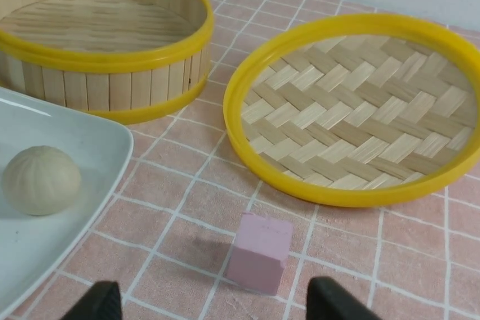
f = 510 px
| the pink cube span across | 3.4cm. |
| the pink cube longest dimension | 4.8cm. |
